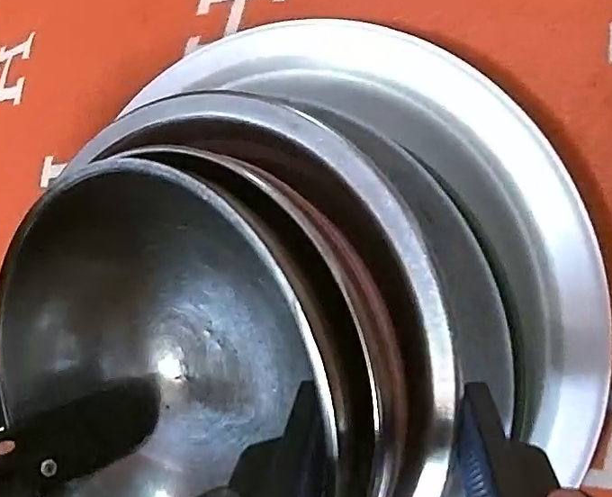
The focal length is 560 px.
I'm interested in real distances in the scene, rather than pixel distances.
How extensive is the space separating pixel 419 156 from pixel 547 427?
0.298 feet

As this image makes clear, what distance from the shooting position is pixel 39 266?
0.474 feet

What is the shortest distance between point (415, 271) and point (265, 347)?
4.9 centimetres

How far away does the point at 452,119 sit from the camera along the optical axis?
16.0cm

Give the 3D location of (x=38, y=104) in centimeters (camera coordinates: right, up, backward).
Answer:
(-15.1, 7.8, -27.3)

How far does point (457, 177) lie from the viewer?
0.160m

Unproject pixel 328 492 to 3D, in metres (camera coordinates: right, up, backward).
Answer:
(0.003, -0.047, -0.099)

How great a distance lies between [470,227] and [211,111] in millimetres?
80

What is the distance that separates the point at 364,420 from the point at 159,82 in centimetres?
16.2

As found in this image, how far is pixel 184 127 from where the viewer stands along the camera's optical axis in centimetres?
14.6

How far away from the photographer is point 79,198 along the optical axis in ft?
0.438

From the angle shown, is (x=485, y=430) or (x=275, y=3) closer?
(x=485, y=430)

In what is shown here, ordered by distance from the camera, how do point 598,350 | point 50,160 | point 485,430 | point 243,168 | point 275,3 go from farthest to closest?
point 50,160 → point 275,3 → point 598,350 → point 243,168 → point 485,430

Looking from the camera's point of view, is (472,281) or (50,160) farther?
(50,160)

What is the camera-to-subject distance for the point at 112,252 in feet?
0.481

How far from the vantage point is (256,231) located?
104 millimetres

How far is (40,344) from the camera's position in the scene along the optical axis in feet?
0.493

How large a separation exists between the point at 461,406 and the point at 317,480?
1.37 inches

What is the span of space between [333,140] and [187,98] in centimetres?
4.9

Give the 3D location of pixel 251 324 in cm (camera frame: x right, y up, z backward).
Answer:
(-1.4, -2.0, -14.3)

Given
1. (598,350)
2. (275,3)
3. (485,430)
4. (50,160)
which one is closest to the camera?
(485,430)

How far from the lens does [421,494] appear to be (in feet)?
0.358

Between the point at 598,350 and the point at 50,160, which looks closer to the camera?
the point at 598,350
